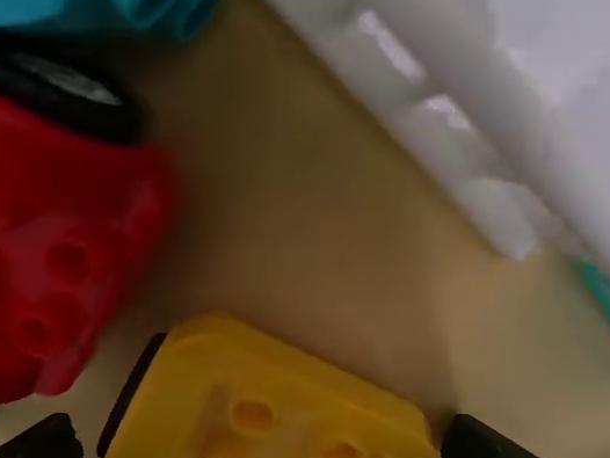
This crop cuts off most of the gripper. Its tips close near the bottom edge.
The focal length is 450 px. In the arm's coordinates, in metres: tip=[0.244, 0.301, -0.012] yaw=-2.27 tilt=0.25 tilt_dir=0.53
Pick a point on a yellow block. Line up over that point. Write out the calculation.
Yellow block: at (258, 416)
Going straight down, the gripper lands at: (258, 440)
Gap right in the image: about 0.001 m
Gap up in the image: about 0.013 m
Image right, in the arm's axes = (cos(yaw), sin(yaw)) = (cos(-2.27), sin(-2.27)) = (-0.644, -0.765)
Image up, in the arm's axes = (-sin(yaw), cos(yaw)) = (0.765, -0.644)
Move = gap right * image right + gap up * image up = 0.001 * (-0.644, -0.765) + 0.013 * (0.765, -0.644) = (0.009, -0.009) m
Target = tip + move = (0.244, 0.301) + (0.009, -0.009) = (0.253, 0.292) m
Length of the move = sqrt(0.009^2 + (-0.009)^2) = 0.013 m
Already lined up (within 0.02 m)? 0.013 < 0.02, so yes
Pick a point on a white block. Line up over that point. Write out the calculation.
White block: at (402, 80)
Going straight down, the gripper lands at: (258, 440)
Gap right in the image: about 0.022 m
Gap up in the image: about 0.070 m
Image right, in the arm's axes = (cos(yaw), sin(yaw)) = (cos(-2.27), sin(-2.27)) = (-0.644, -0.765)
Image up, in the arm's axes = (-sin(yaw), cos(yaw)) = (0.765, -0.644)
Move = gap right * image right + gap up * image up = 0.022 * (-0.644, -0.765) + 0.070 * (0.765, -0.644) = (0.039, -0.062) m
Target = tip + move = (0.244, 0.301) + (0.039, -0.062) = (0.283, 0.239) m
Length of the move = sqrt(0.039^2 + (-0.062)^2) = 0.073 m
Already lined up (within 0.02 m)? 0.073 >= 0.02, so no
